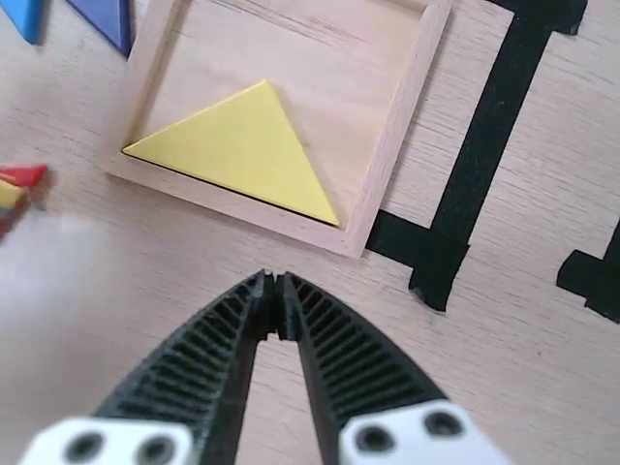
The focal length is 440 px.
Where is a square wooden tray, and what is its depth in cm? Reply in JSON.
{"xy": [392, 154], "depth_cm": 19.0}
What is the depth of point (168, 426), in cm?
7.7
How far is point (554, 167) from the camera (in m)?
0.198
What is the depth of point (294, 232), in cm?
18.9
